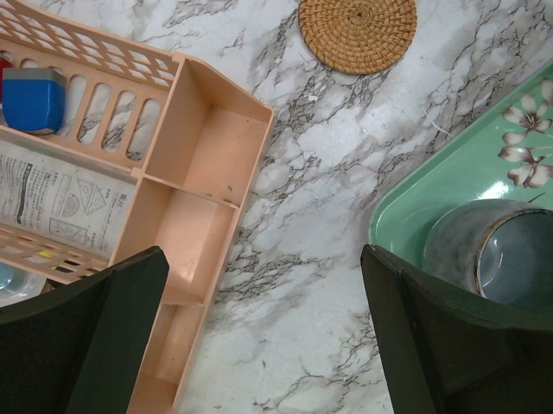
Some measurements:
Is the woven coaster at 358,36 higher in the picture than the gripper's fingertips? yes
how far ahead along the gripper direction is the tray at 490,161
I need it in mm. 144 millimeters
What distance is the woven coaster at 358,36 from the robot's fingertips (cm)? 24.9 centimeters
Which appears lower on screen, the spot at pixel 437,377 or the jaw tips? the spot at pixel 437,377
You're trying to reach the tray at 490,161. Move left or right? right
